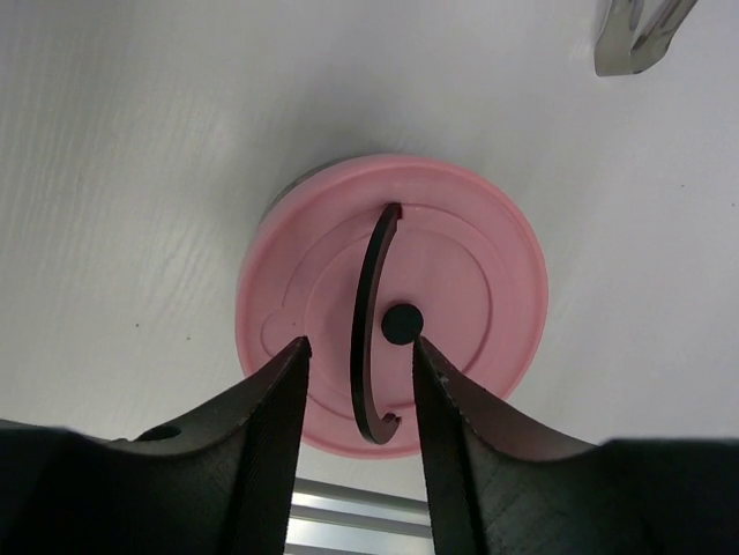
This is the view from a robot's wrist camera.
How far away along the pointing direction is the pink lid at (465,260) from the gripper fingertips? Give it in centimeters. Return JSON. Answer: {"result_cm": 3.7}
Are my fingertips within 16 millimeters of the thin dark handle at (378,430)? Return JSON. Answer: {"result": false}
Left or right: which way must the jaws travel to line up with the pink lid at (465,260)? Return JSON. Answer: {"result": "right"}
